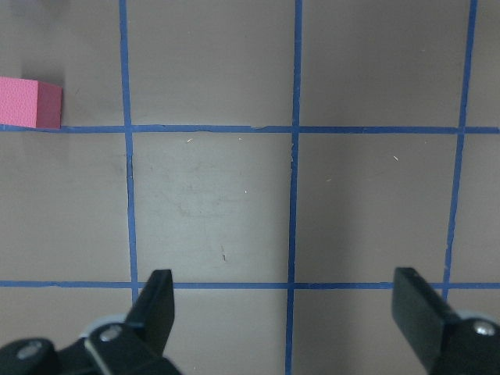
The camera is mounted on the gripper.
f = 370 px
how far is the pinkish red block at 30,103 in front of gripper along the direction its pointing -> 315 mm
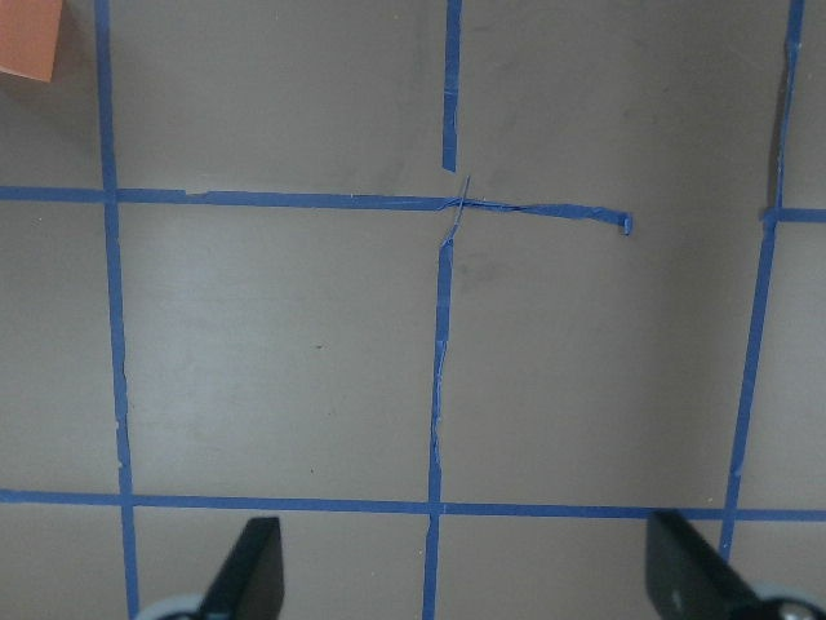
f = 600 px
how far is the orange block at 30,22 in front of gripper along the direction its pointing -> 244 mm
